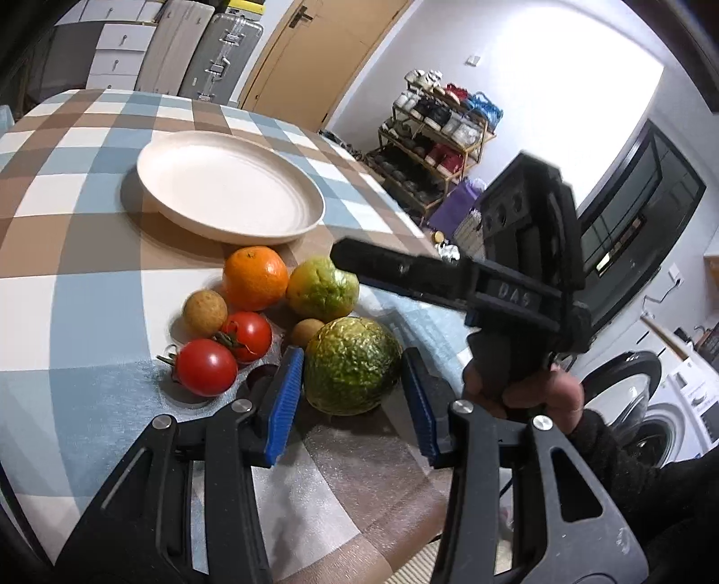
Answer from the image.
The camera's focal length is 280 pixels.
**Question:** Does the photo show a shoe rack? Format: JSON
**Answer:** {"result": true}

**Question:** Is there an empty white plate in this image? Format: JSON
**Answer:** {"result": true}

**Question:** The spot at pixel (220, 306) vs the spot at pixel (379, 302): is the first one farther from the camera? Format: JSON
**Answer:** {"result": false}

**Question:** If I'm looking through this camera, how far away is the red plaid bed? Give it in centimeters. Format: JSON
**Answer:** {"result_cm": null}

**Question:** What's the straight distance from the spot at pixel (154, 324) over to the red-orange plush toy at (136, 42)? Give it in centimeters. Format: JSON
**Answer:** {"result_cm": null}

